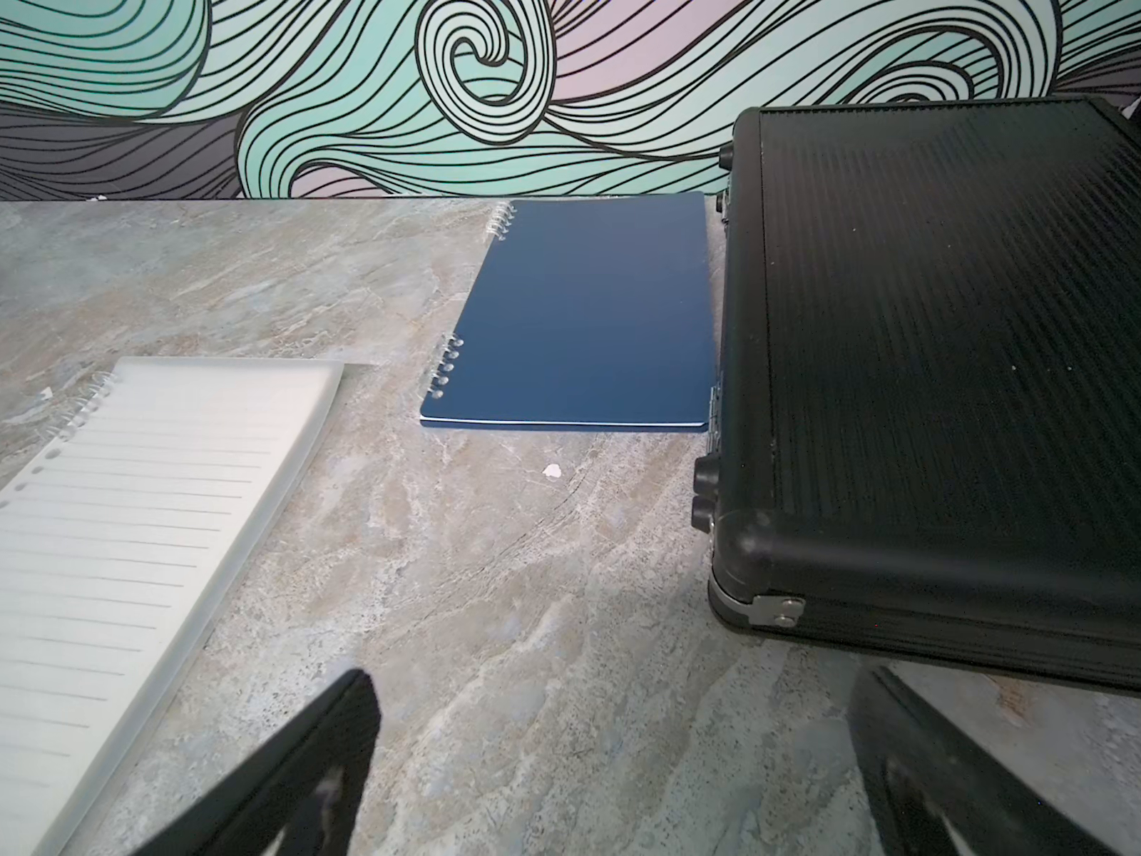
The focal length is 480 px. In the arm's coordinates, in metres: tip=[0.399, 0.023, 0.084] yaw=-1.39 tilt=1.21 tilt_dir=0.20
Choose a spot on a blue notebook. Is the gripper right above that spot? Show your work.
Blue notebook: at (587, 319)
Going straight down, the gripper lands at: (613, 777)
Offset right in the picture: about -0.012 m
Offset up in the picture: about 0.216 m
Picture right, in the arm's axes = (cos(yaw), sin(yaw)) = (cos(-1.39), sin(-1.39)) = (0.180, -0.984)
Picture up, in the arm's axes = (-sin(yaw), cos(yaw)) = (0.984, 0.180)
Move = offset right * picture right + offset up * picture up = -0.012 * (0.180, -0.984) + 0.216 * (0.984, 0.180) = (0.210, 0.051) m
Target = tip + move = (0.399, 0.023) + (0.210, 0.051) = (0.609, 0.074) m
Length of the move = sqrt(0.210^2 + 0.051^2) = 0.216 m
Lined up (within 0.02 m)? 0.216 >= 0.02, so no
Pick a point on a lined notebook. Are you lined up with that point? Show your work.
Lined notebook: at (92, 554)
Going straight down, the gripper lands at: (613, 777)
Offset right in the picture: about -0.230 m
Offset up in the picture: about 0.076 m
Picture right, in the arm's axes = (cos(yaw), sin(yaw)) = (cos(-1.39), sin(-1.39)) = (0.180, -0.984)
Picture up, in the arm's axes = (-sin(yaw), cos(yaw)) = (0.984, 0.180)
Move = offset right * picture right + offset up * picture up = -0.230 * (0.180, -0.984) + 0.076 * (0.984, 0.180) = (0.033, 0.240) m
Target = tip + move = (0.399, 0.023) + (0.033, 0.240) = (0.432, 0.263) m
Length of the move = sqrt(0.033^2 + 0.240^2) = 0.242 m
Lined up (within 0.02 m)? 0.242 >= 0.02, so no
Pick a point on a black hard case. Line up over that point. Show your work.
Black hard case: at (1001, 372)
Going straight down, the gripper lands at: (613, 777)
Offset right in the picture: about 0.135 m
Offset up in the picture: about 0.096 m
Picture right, in the arm's axes = (cos(yaw), sin(yaw)) = (cos(-1.39), sin(-1.39)) = (0.180, -0.984)
Picture up, in the arm's axes = (-sin(yaw), cos(yaw)) = (0.984, 0.180)
Move = offset right * picture right + offset up * picture up = 0.135 * (0.180, -0.984) + 0.096 * (0.984, 0.180) = (0.119, -0.116) m
Target = tip + move = (0.399, 0.023) + (0.119, -0.116) = (0.518, -0.093) m
Length of the move = sqrt(0.119^2 + (-0.116)^2) = 0.166 m
Lined up to begin with (within 0.02 m)? 0.166 >= 0.02, so no
